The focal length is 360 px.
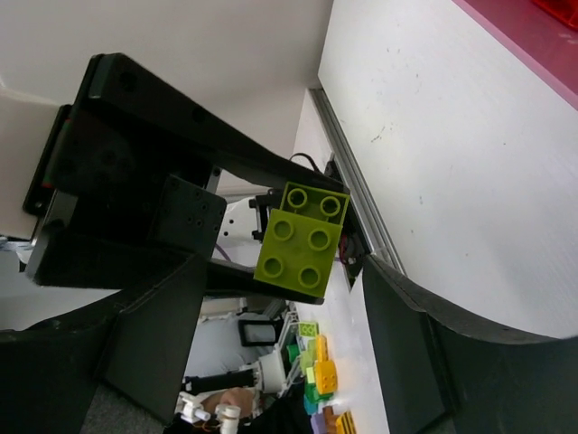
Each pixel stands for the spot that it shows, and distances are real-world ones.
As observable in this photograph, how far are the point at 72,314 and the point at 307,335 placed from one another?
77.7 centimetres

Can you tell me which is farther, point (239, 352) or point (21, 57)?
point (239, 352)

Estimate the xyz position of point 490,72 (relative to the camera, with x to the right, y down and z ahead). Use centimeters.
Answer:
(15.4, -11.2, 27.8)

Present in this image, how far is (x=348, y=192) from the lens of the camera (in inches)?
6.84

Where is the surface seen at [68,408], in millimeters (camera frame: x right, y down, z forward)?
(-42, 35, 64)

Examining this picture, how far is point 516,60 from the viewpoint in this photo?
0.255 metres

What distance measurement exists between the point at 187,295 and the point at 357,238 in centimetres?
42.4

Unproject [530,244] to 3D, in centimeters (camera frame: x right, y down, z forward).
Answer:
(16.9, 2.2, 25.4)

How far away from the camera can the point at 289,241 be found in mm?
150

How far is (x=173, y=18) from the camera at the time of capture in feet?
1.866

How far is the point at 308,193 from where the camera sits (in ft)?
0.560

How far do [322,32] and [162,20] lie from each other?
0.273 metres

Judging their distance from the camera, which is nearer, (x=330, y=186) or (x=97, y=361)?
(x=97, y=361)

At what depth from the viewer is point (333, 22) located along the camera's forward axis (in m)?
0.586

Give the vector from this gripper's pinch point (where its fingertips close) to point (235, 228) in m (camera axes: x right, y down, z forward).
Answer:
(-0.084, 0.001, 0.371)

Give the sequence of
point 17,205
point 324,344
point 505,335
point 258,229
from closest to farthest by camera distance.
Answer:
1. point 505,335
2. point 17,205
3. point 258,229
4. point 324,344

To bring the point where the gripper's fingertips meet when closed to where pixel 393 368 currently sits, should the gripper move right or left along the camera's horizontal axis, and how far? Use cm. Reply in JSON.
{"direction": "right", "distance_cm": 3.3}

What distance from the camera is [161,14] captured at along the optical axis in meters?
0.560

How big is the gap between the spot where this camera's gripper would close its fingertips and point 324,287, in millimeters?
21

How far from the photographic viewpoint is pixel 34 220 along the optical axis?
0.143 meters

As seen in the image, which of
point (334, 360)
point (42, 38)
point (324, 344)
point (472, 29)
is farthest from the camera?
point (324, 344)

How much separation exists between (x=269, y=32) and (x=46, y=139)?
1.823ft

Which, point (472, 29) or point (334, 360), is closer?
point (472, 29)

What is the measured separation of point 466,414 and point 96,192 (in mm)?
157

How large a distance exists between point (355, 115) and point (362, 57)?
3.16 inches

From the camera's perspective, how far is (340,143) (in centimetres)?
59.0

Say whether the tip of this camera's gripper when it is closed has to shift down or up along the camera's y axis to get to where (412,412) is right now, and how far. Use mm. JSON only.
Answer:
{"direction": "down", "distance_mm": 27}
